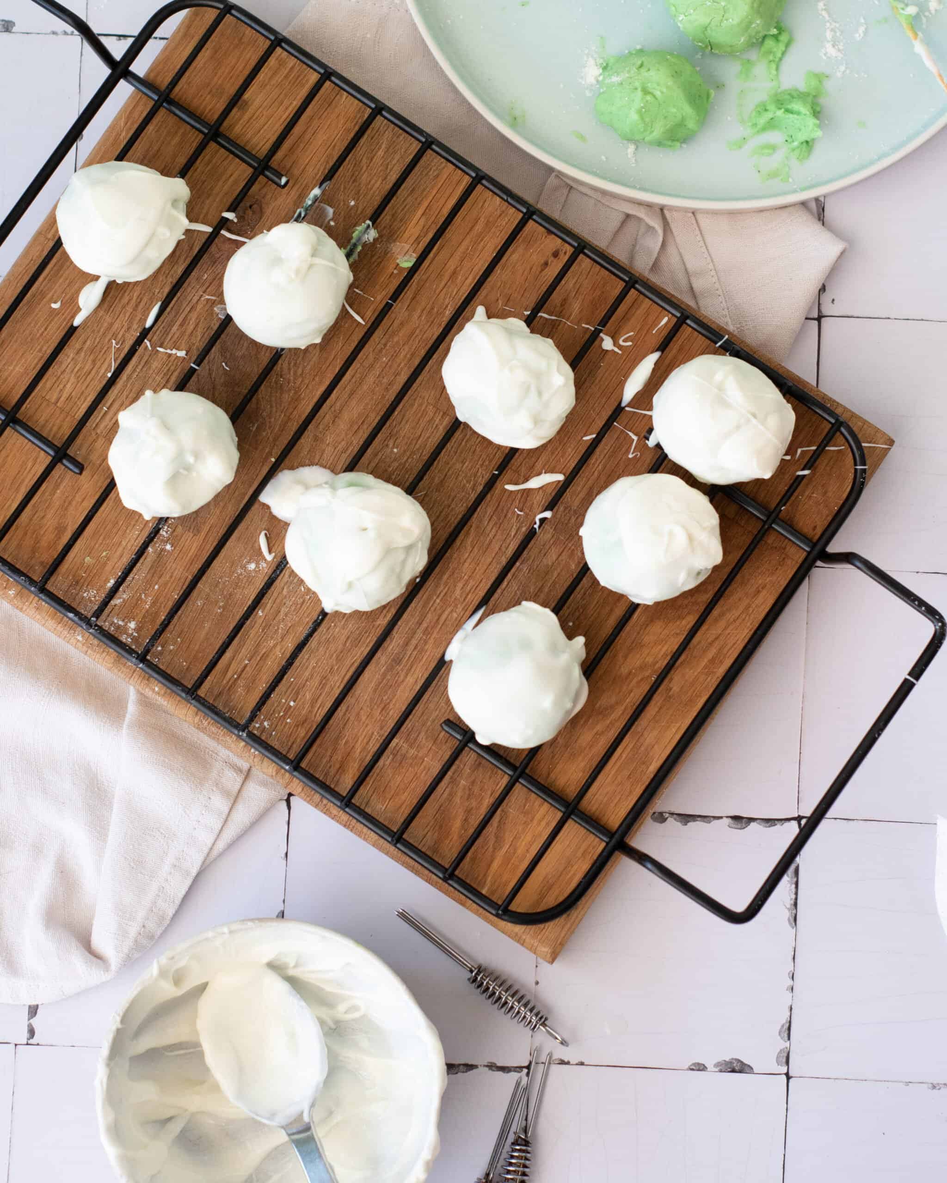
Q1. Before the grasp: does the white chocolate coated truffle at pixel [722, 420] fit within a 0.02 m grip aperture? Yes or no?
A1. No

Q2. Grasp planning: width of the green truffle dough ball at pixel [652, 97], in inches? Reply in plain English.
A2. The true width of the green truffle dough ball at pixel [652, 97] is 1.3 in.

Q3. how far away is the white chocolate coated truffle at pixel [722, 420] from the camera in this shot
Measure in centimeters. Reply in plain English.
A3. The distance from the camera to the white chocolate coated truffle at pixel [722, 420] is 43.1 cm.

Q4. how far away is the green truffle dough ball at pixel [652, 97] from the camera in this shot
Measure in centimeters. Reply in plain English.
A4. Seen from the camera, the green truffle dough ball at pixel [652, 97] lies at a depth of 46.9 cm.

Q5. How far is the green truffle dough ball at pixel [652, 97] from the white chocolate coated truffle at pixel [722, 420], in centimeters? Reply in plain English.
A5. From the green truffle dough ball at pixel [652, 97] to the white chocolate coated truffle at pixel [722, 420] it is 11.2 cm.

